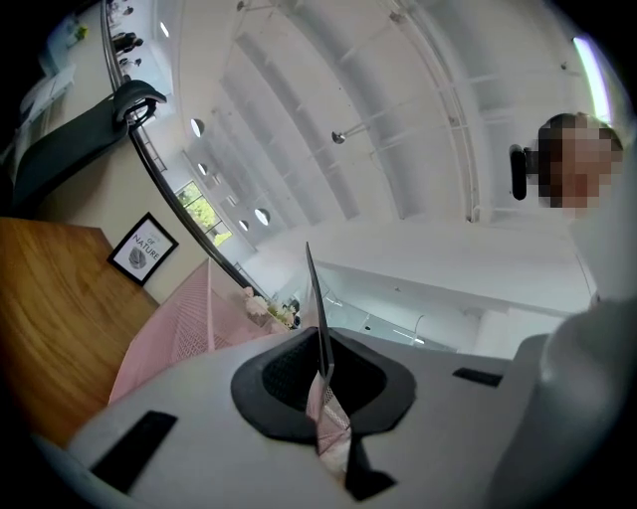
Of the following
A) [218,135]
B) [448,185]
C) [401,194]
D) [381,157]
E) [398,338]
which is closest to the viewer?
[448,185]

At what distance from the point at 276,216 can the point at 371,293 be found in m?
4.10

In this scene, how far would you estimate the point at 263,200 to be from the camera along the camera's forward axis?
5015mm

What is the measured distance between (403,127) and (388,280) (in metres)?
2.20

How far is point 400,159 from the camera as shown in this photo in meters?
1.99

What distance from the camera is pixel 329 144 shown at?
2.61m

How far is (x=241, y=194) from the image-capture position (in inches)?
207.71

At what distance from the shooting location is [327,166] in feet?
9.99

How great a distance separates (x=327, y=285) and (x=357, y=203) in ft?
7.84

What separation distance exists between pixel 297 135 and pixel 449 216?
3424 millimetres

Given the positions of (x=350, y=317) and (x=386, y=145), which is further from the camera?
(x=350, y=317)

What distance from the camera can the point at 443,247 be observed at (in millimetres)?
1631

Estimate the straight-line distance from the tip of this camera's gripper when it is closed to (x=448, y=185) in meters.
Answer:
2.69

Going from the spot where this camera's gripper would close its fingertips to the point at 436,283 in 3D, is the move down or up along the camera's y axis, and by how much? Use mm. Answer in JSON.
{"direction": "down", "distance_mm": 267}

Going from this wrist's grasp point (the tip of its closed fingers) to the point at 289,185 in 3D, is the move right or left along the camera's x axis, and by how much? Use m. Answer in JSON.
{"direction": "left", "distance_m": 0.889}

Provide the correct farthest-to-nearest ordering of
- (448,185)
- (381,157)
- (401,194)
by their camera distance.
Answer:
(401,194) → (381,157) → (448,185)

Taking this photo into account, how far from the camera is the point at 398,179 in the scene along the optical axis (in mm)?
2258

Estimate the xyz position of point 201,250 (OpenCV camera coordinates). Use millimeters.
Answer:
(-435, -14, 474)

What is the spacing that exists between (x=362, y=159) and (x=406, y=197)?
1.04 m

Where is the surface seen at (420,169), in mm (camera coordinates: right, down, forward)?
(1543, -1294, 1874)

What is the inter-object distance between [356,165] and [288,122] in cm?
187.0

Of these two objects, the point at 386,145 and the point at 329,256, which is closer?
the point at 386,145

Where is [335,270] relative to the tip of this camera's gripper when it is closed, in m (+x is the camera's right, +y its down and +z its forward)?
(0.299, 0.268, 2.685)

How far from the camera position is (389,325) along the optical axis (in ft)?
10.35

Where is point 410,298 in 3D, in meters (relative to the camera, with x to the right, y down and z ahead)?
(2.087, 1.034, 3.078)

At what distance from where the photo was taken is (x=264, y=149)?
11.661ft

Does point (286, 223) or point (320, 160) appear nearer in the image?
point (320, 160)
